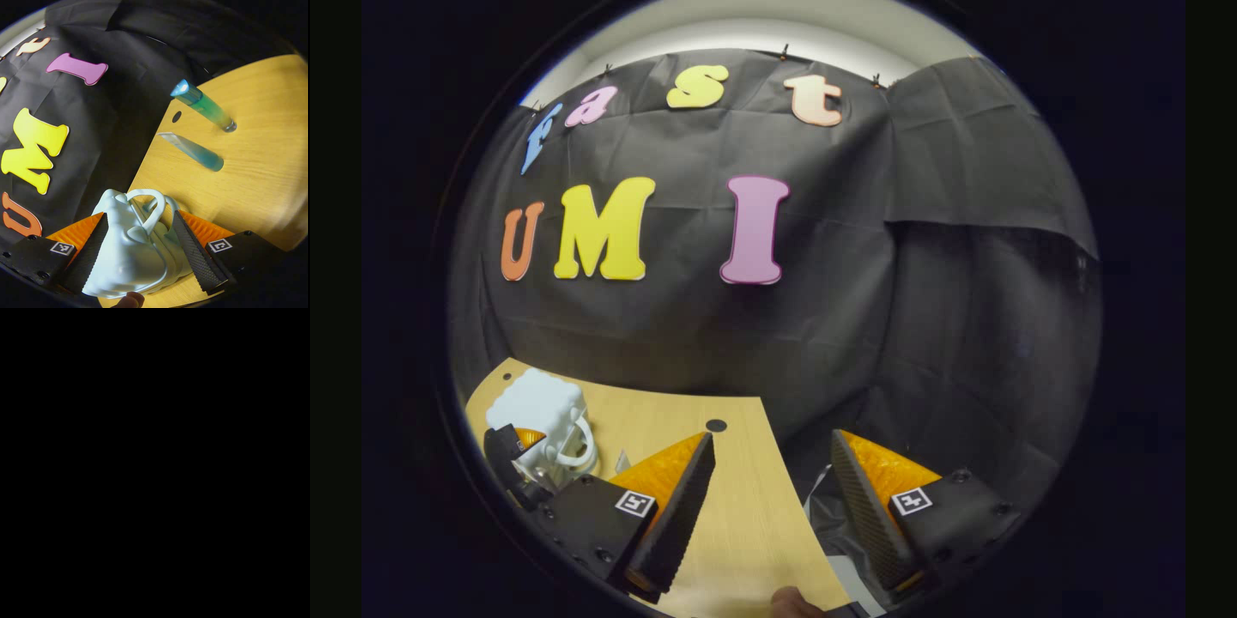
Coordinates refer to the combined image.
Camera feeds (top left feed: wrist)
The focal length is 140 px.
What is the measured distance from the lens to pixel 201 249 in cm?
6.6

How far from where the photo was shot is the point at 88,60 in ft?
1.45

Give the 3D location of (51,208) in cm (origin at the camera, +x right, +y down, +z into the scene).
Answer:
(-43.7, 26.8, 42.5)

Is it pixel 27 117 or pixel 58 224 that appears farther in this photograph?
pixel 58 224

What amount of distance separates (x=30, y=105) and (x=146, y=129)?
1.798ft

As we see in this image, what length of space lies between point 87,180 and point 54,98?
0.42 meters

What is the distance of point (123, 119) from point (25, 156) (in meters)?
0.46

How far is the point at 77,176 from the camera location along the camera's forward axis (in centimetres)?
46.8

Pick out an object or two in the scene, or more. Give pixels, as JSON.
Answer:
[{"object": "suitcase", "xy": [129, 248]}]

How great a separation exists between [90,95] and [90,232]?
21.72 inches

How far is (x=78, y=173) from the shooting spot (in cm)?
46.9

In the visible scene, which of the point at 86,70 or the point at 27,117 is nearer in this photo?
the point at 27,117

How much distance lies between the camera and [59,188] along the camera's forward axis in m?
0.44

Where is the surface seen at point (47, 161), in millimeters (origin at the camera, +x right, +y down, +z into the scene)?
(-416, 34, 417)

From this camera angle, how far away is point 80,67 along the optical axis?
1.412 feet

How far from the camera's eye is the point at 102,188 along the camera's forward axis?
20.02 inches

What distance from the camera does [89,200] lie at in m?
0.49
